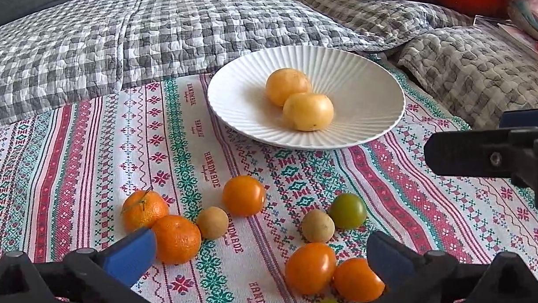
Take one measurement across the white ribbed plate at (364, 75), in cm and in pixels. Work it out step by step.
True size ≈ 21.0 cm
Edge pixels: (206, 97), (405, 97)
Apparent size = 405 - 206 = 199 px
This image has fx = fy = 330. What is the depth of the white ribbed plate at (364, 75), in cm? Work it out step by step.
Depth = focal length * true size / apparent size = 330 * 21.0 / 199 = 34.8 cm
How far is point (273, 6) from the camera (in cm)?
52.5
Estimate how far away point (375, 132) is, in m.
0.285
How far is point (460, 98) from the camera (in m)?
0.379
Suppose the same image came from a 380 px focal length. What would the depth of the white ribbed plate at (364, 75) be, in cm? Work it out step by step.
Depth = focal length * true size / apparent size = 380 * 21.0 / 199 = 40.1 cm
